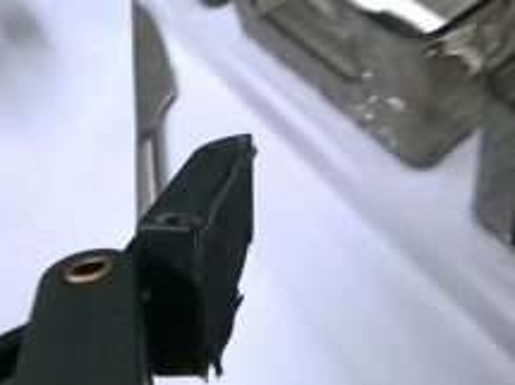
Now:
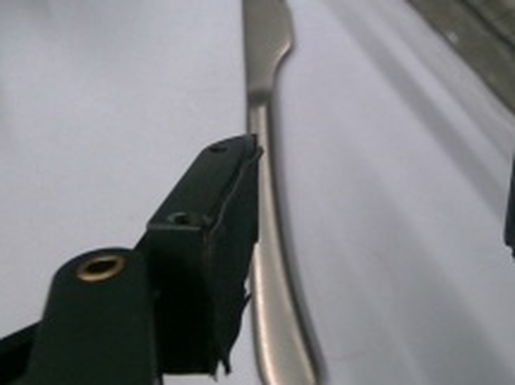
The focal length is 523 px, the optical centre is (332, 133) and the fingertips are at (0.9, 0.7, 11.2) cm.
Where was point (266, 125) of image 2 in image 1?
[152, 154]
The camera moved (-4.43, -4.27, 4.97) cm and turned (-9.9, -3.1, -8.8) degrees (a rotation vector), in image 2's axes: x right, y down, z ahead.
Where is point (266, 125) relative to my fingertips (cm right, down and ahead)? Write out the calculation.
Same point in image 1: (152, 154)
Lens distortion: small
With the camera's turn undone = (152, 154) rotated by (9.9, 3.1, 8.8) degrees = (187, 38)
Parallax in y = 38 − 125 = -87 px
Pixels from centre = 38 − 133 = -95 px
Depth = (focal length × move down − pixels from centre × move ahead) ÷ parallax = (523 × (-4.27) − (-95) × 4.97) ÷ (-87) = (-2233.21 − (-472.15)) ÷ (-87) = -1761.06 ÷ (-87) = 20.2 cm
Right of the camera = (x − centre x) × depth ÷ focal length = (266 − 332) × 20.2 ÷ 523 = -2.5 cm
Down from the camera = (y − centre y) × depth ÷ focal length = (125 − 133) × 20.2 ÷ 523 = -0.3 cm
Offset = (right, down, depth) − fingertips = (-2.5, -0.3, 20.2) − (0.9, 0.7, 11.2) = (-3.4, -1.0, 9.0) cm
Would closing now pinch that exact spot? no
